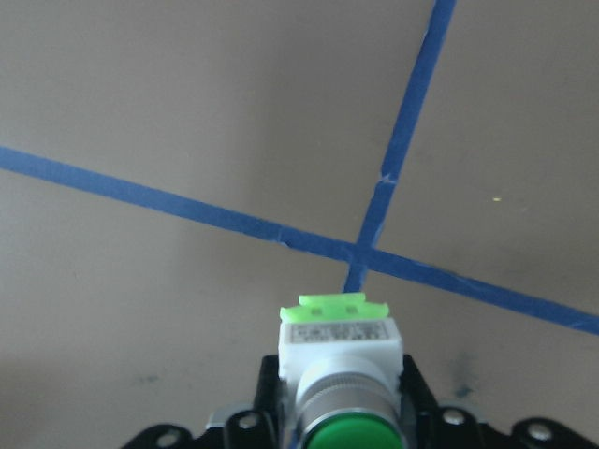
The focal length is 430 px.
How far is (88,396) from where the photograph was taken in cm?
21.9

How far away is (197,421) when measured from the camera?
226mm

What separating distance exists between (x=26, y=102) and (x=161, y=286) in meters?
0.10

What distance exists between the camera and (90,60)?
191mm

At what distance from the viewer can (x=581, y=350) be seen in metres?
0.23

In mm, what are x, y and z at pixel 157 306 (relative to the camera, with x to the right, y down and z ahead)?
(-72, 42, 213)

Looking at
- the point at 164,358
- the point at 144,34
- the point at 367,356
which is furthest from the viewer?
the point at 164,358

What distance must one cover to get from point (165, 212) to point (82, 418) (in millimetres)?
116

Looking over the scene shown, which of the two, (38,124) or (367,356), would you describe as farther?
(38,124)

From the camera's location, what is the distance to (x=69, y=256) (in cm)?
20.6

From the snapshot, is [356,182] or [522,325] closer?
[356,182]

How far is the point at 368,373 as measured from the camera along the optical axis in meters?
0.12

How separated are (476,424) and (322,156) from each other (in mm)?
132

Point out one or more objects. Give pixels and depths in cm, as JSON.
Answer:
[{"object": "blue tape cross", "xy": [360, 252], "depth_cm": 21.6}, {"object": "paper-covered table", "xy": [187, 112], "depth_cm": 19.8}, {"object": "button", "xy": [341, 374], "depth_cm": 12.2}]

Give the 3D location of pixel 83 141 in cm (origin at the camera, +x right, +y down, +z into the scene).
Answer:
(-10.1, -3.7, 19.7)

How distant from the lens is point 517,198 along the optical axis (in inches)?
8.55

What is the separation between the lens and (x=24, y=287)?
0.678 ft
